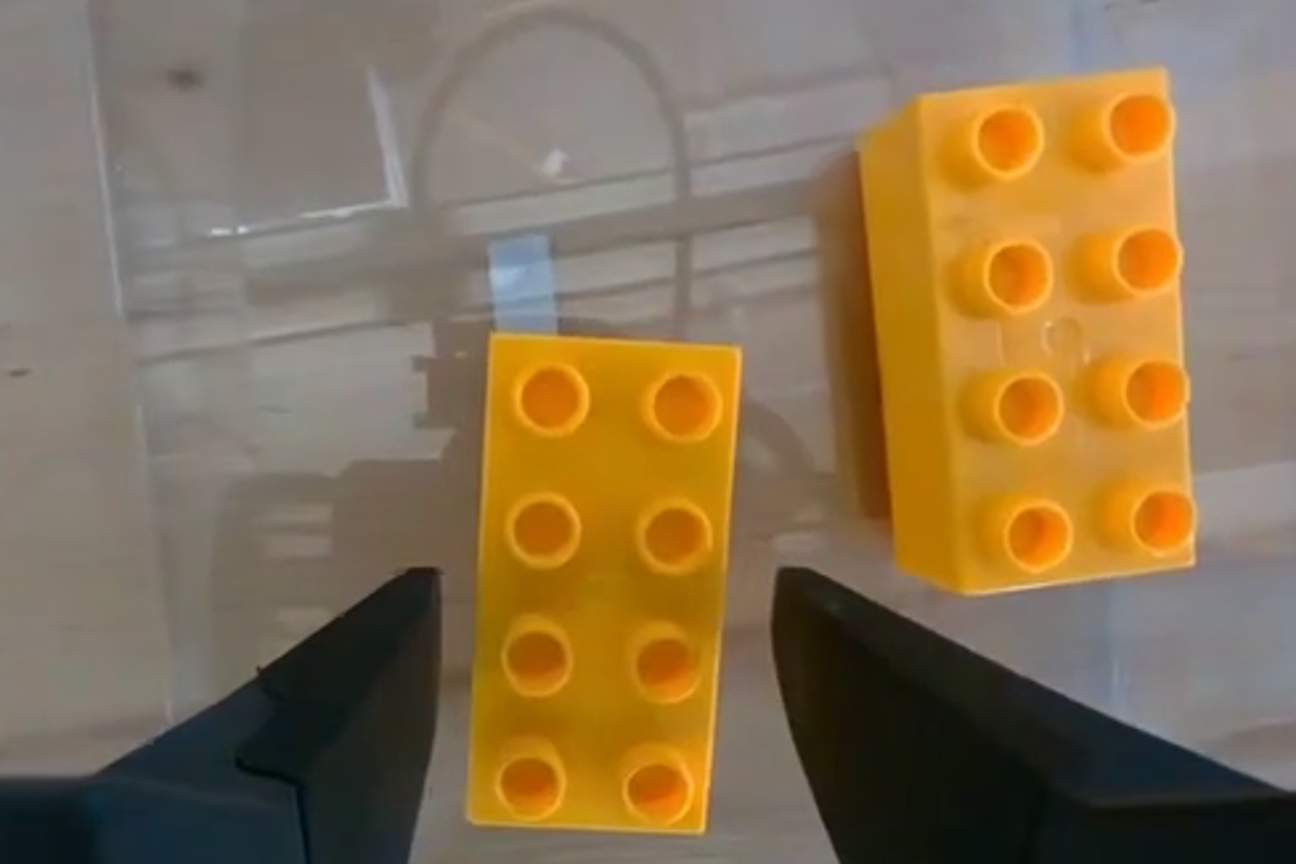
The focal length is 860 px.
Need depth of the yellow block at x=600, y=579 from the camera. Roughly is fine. Around 0.11 m
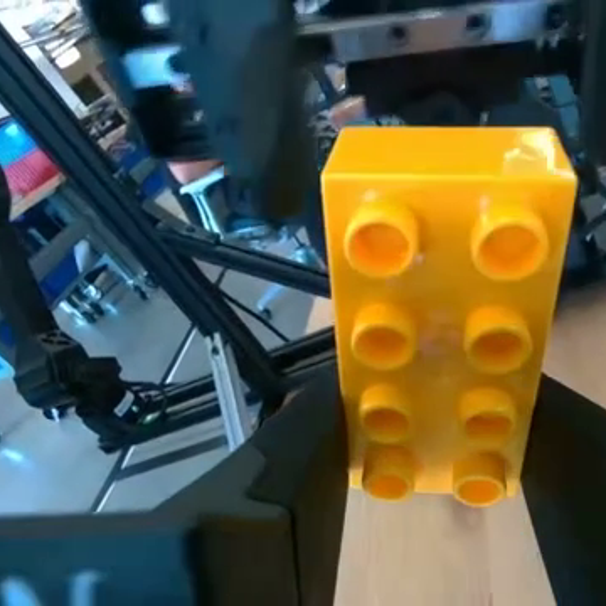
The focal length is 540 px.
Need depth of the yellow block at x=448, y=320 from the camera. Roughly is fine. Around 0.08 m
